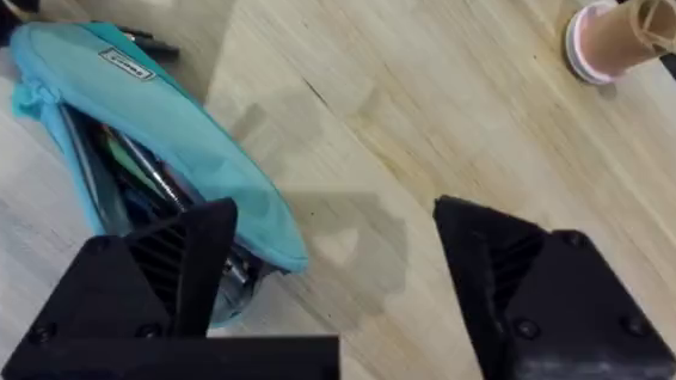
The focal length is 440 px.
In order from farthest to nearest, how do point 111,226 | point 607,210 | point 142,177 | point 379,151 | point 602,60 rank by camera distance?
point 607,210 > point 602,60 > point 379,151 > point 142,177 > point 111,226

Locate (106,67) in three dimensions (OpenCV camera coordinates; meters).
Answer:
(-0.147, -0.078, 0.273)

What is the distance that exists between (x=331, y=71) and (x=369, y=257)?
0.166 meters

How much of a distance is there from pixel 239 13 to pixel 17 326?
28.8 cm

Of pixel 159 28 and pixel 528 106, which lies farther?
pixel 528 106

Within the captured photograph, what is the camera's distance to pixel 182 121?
28.3 cm

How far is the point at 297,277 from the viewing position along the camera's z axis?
36.8 centimetres

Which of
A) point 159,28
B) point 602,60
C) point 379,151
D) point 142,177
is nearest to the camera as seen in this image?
point 142,177

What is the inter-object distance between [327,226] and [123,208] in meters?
0.160

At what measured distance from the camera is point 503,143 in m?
0.423

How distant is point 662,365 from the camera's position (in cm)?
10.1

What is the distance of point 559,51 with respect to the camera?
0.442 m

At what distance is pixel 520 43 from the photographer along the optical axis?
0.429 m

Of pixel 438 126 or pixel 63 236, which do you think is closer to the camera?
pixel 63 236

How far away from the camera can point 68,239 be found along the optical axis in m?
0.321

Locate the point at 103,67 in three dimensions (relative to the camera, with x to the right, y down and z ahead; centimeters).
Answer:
(-14.8, -7.7, 27.2)

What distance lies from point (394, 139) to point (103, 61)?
0.773ft

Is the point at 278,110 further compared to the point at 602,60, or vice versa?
the point at 602,60

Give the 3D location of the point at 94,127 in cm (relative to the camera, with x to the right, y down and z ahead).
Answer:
(-15.8, -4.1, 28.1)

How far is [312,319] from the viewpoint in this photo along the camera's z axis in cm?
37.2

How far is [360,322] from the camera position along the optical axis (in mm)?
383

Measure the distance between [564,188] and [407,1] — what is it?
0.241 metres

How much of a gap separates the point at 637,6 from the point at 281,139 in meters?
0.329
